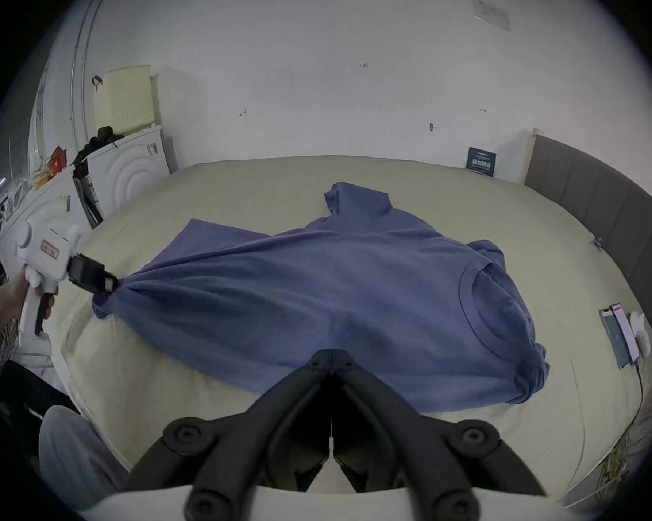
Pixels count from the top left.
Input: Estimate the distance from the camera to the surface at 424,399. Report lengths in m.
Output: 0.14 m, roughly.
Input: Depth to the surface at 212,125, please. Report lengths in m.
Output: About 0.94 m.
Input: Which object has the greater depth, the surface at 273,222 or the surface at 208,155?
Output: The surface at 208,155 is the farther one.
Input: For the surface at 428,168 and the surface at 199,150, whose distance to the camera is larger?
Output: The surface at 199,150 is deeper.
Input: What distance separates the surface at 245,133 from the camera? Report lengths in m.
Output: 0.96 m from the camera.
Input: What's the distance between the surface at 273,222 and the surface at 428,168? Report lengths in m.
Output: Just about 0.72 m.
